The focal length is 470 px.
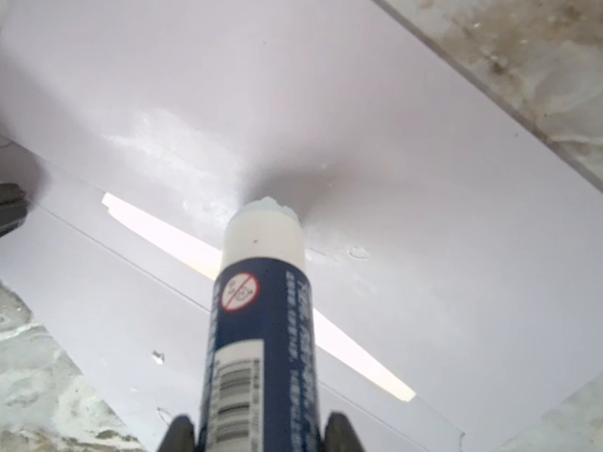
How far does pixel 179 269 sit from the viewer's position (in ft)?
0.534

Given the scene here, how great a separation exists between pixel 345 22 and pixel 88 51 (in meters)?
0.073

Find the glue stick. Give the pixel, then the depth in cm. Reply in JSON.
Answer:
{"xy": [257, 336], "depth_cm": 10.1}

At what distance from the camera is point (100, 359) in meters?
0.183

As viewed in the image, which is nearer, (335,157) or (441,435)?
(335,157)

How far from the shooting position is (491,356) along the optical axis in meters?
0.183

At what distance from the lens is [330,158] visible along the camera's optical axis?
0.470 ft

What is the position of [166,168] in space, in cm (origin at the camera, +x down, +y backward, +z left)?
(-1.7, -14.4, 4.3)

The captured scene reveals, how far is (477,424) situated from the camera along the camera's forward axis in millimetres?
200

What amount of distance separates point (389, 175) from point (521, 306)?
0.067 meters

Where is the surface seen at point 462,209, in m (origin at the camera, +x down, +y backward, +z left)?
(-0.006, -0.153, -0.049)

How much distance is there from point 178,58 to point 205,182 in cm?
3.7

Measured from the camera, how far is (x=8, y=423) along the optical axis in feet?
0.660

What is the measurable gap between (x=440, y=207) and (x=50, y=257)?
0.131 metres

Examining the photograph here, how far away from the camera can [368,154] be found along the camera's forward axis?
5.64 inches

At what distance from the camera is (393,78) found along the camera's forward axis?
13.2cm

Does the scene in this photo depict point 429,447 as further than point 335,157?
Yes

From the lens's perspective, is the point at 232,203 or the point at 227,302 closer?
the point at 227,302
